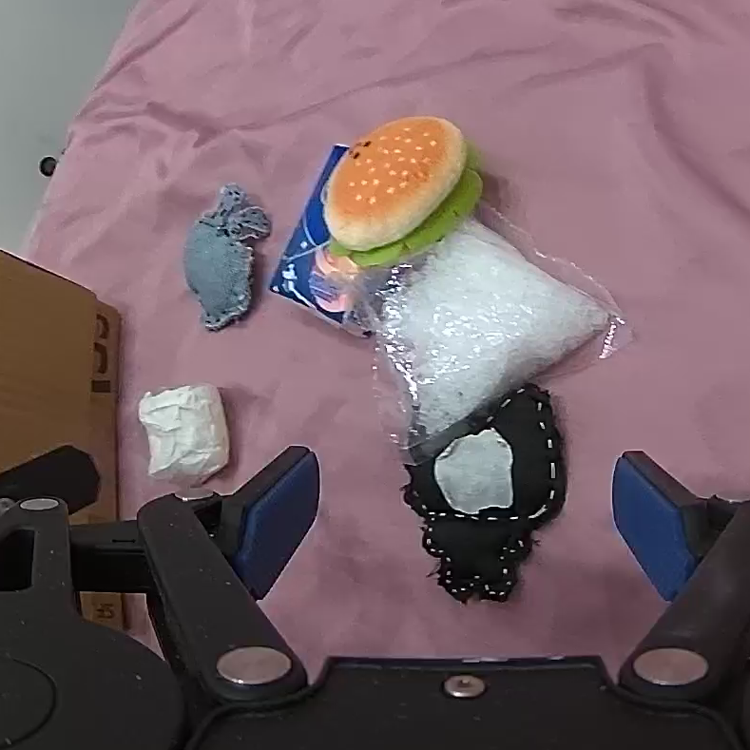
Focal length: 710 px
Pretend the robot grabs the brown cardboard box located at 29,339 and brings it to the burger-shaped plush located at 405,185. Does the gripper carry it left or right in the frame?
Right
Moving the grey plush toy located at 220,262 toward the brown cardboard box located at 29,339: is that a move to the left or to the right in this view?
Left
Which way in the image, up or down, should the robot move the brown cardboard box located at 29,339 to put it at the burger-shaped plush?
Up
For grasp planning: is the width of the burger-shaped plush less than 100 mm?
Yep
